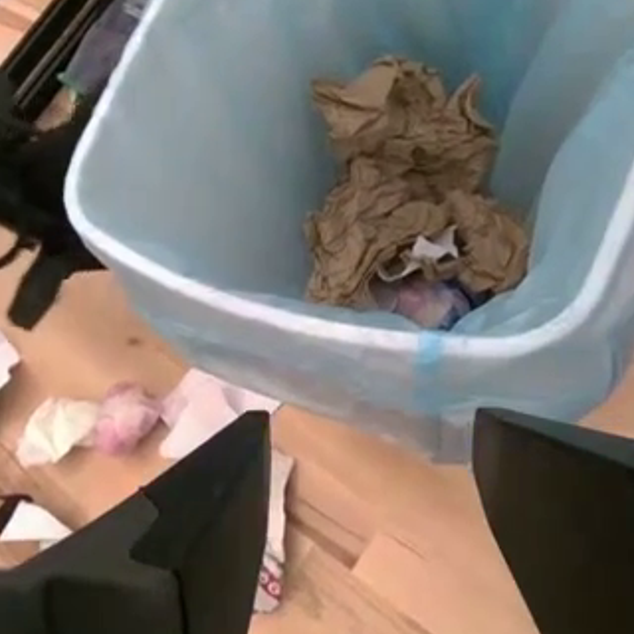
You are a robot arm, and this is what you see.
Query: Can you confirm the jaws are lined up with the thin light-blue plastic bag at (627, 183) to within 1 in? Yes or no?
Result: no
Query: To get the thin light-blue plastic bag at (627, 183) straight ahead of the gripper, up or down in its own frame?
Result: up
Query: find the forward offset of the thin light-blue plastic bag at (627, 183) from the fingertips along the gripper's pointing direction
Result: roughly 6.8 cm
